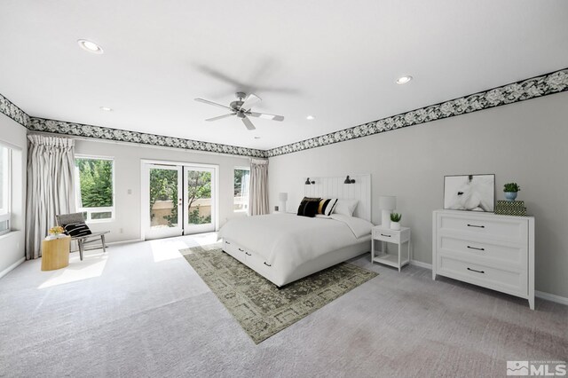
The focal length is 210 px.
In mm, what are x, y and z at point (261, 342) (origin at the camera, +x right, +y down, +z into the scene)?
(-189, 1282, 1758)

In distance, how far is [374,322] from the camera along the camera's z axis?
202cm

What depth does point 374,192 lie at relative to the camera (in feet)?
13.3

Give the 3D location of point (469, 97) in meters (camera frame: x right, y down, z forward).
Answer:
(2.56, -1.27, 2.90)

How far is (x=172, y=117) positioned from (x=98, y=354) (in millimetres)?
3354

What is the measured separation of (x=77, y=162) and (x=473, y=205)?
7.06 m

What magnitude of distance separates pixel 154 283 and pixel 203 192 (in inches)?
132

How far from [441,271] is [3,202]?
21.8 ft

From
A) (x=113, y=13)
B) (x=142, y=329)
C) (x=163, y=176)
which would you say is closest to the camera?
(x=113, y=13)

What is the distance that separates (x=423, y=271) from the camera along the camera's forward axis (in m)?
3.21

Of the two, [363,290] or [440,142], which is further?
[440,142]

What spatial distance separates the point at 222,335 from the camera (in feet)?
6.04

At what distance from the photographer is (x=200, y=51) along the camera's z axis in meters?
1.96

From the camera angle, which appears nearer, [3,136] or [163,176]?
[3,136]

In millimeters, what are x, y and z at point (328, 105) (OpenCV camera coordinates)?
(684, -1280, 3205)

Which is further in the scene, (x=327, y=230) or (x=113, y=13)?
(x=327, y=230)

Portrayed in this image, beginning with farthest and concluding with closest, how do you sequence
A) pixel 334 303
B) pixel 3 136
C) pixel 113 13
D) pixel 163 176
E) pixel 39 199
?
1. pixel 163 176
2. pixel 39 199
3. pixel 3 136
4. pixel 334 303
5. pixel 113 13

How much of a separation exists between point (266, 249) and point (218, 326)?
3.44ft

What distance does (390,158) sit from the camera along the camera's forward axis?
378cm

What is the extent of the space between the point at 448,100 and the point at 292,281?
11.2ft

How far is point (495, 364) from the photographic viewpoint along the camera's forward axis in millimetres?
1545

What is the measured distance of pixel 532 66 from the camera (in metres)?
2.20

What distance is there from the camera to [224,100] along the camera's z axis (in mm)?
3012
